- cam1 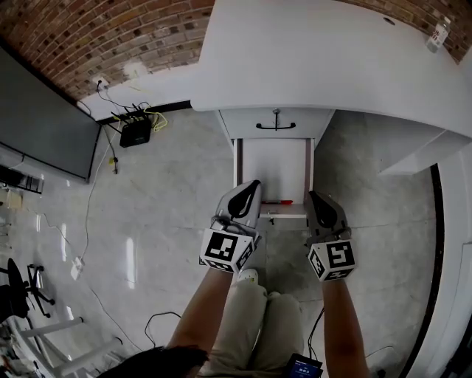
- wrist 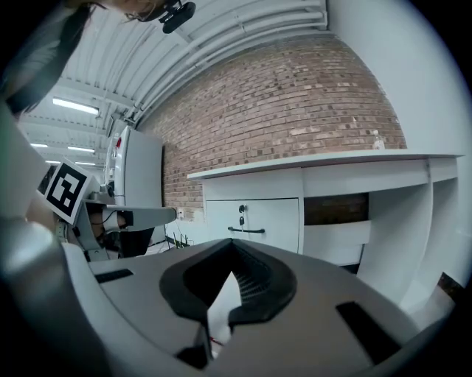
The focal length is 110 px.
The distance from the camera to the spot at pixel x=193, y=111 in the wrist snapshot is 123.0 centimetres.
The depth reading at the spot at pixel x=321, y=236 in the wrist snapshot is 53.2 centimetres.
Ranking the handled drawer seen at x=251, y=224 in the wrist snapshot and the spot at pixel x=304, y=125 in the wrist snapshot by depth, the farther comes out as the spot at pixel x=304, y=125 in the wrist snapshot.
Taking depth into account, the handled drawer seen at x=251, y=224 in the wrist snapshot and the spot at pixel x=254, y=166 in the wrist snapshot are 17.2 centimetres apart.
